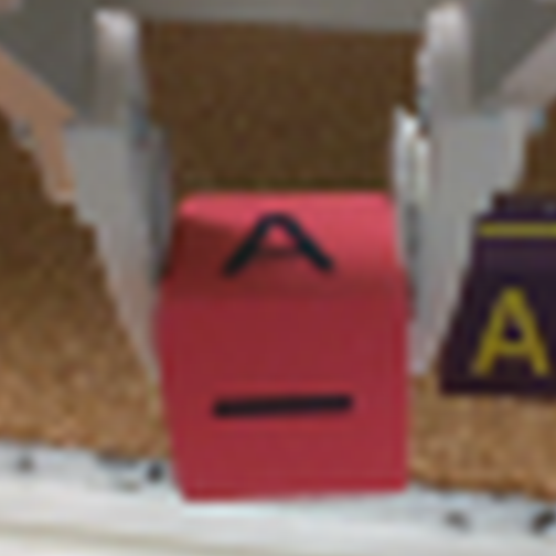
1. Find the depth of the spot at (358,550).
9.6 in.
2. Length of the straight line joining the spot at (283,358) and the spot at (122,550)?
3.5 in.
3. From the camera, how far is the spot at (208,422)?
7.5 in.
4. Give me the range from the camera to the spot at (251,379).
7.3 in.
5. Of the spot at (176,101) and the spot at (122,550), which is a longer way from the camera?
The spot at (176,101).
